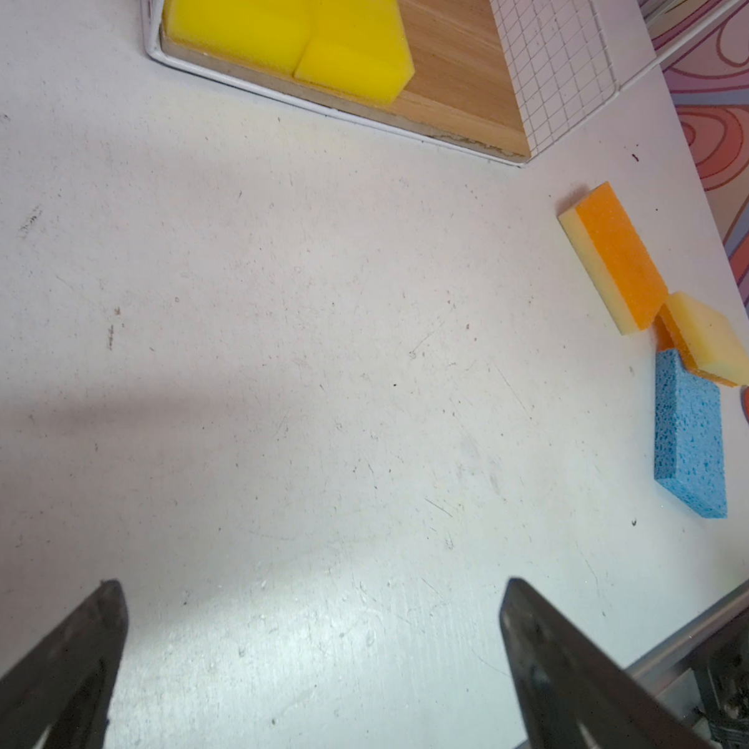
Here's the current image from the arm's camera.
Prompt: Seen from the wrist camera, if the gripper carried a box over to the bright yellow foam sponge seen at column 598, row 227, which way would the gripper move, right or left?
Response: right

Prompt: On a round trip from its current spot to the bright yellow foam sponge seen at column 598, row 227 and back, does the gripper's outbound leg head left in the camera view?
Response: no

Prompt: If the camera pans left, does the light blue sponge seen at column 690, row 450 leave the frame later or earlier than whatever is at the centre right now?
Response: earlier

